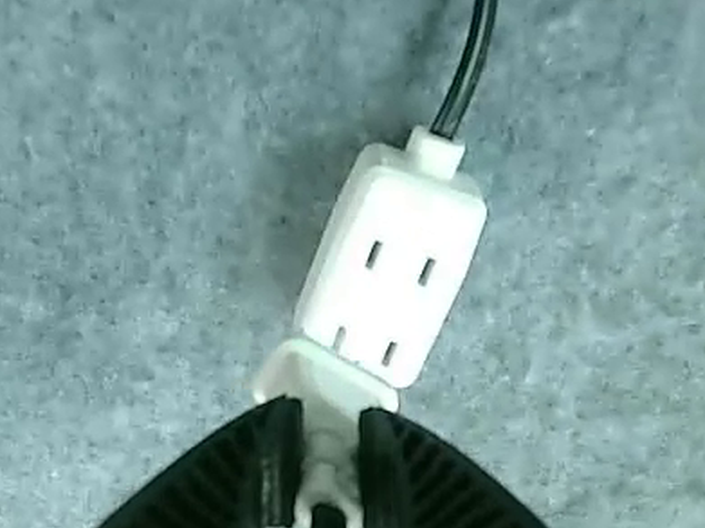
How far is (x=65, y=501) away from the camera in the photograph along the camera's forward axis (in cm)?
22.3

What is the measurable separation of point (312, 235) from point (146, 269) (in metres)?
0.04

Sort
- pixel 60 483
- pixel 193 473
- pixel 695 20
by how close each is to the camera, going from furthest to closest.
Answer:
pixel 60 483
pixel 695 20
pixel 193 473

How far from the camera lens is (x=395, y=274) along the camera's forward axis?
166 millimetres

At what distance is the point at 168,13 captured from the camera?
0.553ft

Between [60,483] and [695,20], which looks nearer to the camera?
[695,20]

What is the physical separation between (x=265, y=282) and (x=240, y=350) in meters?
0.02

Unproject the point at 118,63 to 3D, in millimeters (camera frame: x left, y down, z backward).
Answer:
(49, -42, -173)

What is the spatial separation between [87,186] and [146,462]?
3.01 inches

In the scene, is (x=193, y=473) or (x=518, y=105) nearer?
(x=193, y=473)

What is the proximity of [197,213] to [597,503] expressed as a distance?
0.13 metres

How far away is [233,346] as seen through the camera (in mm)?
200

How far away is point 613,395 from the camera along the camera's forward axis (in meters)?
0.20

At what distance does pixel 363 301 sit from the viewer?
0.17 meters

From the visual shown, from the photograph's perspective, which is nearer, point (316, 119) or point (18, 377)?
point (316, 119)

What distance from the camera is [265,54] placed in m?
0.17

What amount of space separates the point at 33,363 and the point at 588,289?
13.6 centimetres

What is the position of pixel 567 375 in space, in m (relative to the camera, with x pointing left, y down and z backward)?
(-0.053, 0.027, -0.198)

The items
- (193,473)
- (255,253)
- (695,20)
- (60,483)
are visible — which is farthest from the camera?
(60,483)

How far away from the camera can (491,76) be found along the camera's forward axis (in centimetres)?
16.9

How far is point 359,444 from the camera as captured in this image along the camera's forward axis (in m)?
0.13

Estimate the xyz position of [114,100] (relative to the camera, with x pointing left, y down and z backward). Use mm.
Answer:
(51, -35, -177)

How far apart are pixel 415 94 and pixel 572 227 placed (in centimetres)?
4.7
